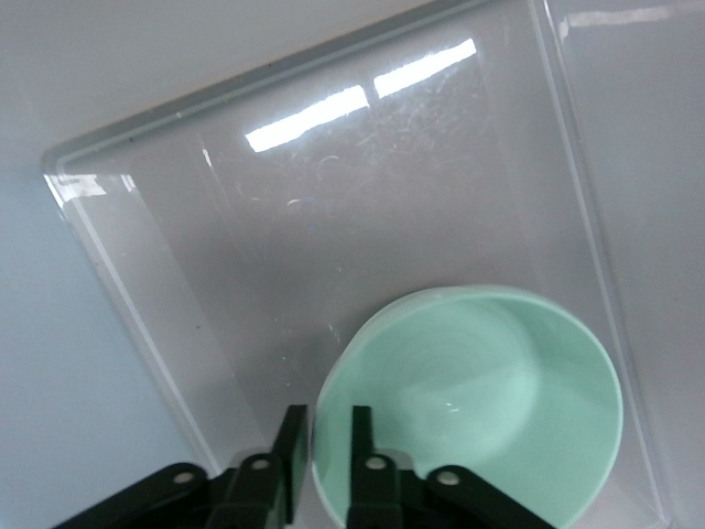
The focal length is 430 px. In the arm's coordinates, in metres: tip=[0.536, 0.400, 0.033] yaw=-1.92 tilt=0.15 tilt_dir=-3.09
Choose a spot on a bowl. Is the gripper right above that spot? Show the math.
Bowl: at (485, 397)
Going straight down, the gripper lands at: (329, 427)
Error right in the image ~ 0.073 m
Error up in the image ~ -0.007 m, after correcting for the viewing angle (in raw pixels, the point is above the landing spot)
Image right, in the arm's axes = (cos(yaw), sin(yaw)) = (cos(-1.92), sin(-1.92)) = (-0.342, -0.940)
Image up, in the arm's axes = (-sin(yaw), cos(yaw)) = (0.940, -0.342)
Move = error right * image right + error up * image up = 0.073 * (-0.342, -0.940) + (-0.007) * (0.940, -0.342) = (-0.032, -0.066) m
Goal = tip + move = (0.536, 0.400) + (-0.032, -0.066) = (0.504, 0.334) m
Length of the move = sqrt((-0.032)**2 + (-0.066)**2) = 0.073 m
Lined up (within 0.02 m)? 0.073 >= 0.02, so no
